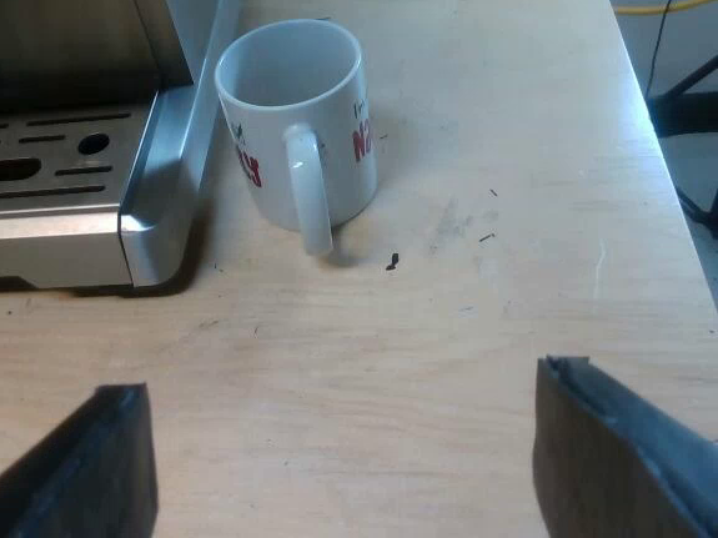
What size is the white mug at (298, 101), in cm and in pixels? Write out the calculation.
True span ~ 12.1 cm
Edges: (274, 24), (337, 224)
Apparent span = sqrt((337 - 274)**2 + (224 - 24)**2) = 210 px
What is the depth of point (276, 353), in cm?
40.4
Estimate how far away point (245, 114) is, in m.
0.397
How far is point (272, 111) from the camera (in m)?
0.390
